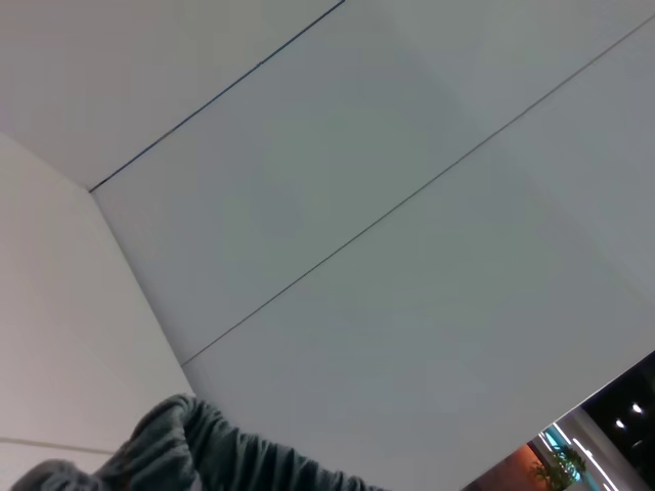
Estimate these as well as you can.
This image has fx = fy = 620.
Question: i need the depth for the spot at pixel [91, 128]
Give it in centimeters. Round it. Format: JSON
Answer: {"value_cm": 97}

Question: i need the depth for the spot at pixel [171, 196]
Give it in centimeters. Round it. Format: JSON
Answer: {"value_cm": 103}

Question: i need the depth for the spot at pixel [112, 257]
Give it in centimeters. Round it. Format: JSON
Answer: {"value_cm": 101}

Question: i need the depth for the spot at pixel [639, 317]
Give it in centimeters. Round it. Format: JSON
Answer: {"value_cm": 80}

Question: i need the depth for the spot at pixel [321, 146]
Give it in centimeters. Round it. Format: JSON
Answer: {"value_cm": 97}

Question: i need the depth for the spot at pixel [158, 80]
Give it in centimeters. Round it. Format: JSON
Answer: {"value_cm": 96}

